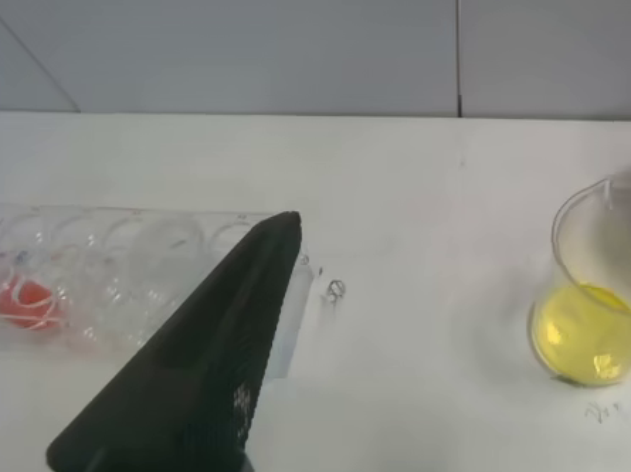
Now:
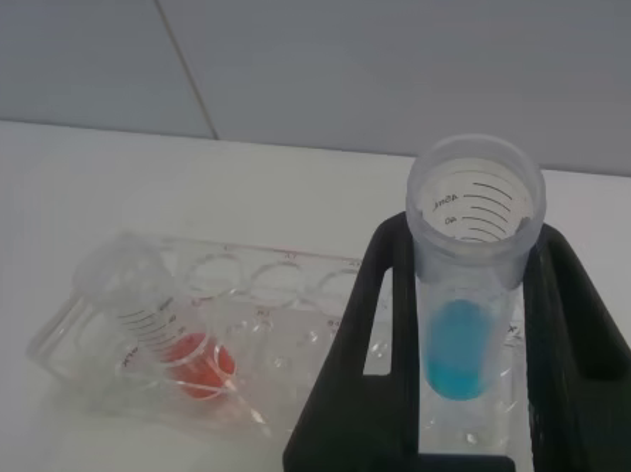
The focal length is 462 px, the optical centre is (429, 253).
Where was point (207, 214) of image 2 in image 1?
[67, 180]
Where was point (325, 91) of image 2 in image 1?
[154, 60]
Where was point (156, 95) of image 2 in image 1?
[9, 74]
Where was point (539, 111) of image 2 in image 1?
[339, 64]
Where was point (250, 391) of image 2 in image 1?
[70, 319]
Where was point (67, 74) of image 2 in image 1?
out of view
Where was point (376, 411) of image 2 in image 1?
on the gripper
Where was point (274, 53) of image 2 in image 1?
[96, 29]
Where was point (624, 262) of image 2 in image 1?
[411, 193]
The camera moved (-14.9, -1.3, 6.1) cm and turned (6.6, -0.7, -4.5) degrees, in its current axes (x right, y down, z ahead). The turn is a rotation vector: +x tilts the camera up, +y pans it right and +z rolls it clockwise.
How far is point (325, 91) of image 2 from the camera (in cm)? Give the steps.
Match in image 1: (154, 60)
Lens distortion: small
Without the rotation = (154, 60) rotated by (-6.6, 0.7, 4.5) degrees = (186, 102)
Parallax in x = 186 − 325 = -139 px
Pixels from centre = 186 − 429 = -243 px
Depth = (focal length × move right − pixels from centre × move ahead) ÷ parallax = (462 × (-14.9) − (-243) × 6.1) ÷ (-139) = (-6883.8 − (-1482.3)) ÷ (-139) = -5401.5 ÷ (-139) = 38.9 cm
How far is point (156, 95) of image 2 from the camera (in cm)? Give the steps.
Match in image 1: (9, 74)
Lens distortion: small
Without the rotation = (9, 74) rotated by (-6.6, 0.7, 4.5) degrees = (48, 104)
Parallax in x = 48 − 156 = -108 px
Pixels from centre = 48 − 429 = -381 px
Depth = (focal length × move right − pixels from centre × move ahead) ÷ parallax = (462 × (-14.9) − (-381) × 6.1) ÷ (-108) = (-6883.8 − (-2324.1)) ÷ (-108) = -4559.7 ÷ (-108) = 42.2 cm
